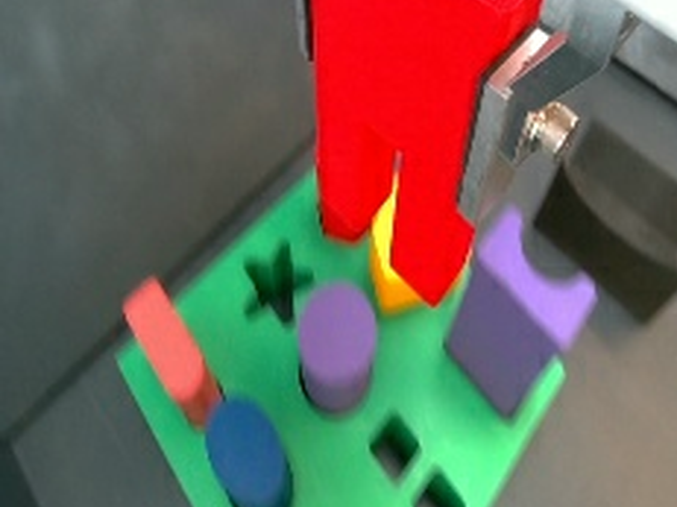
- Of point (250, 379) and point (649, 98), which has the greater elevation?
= point (250, 379)
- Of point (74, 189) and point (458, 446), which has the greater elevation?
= point (74, 189)
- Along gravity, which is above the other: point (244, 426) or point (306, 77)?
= point (244, 426)
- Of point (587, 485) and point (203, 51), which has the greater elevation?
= point (203, 51)
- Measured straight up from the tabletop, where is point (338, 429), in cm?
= 5.0
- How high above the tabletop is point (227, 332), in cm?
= 5.0
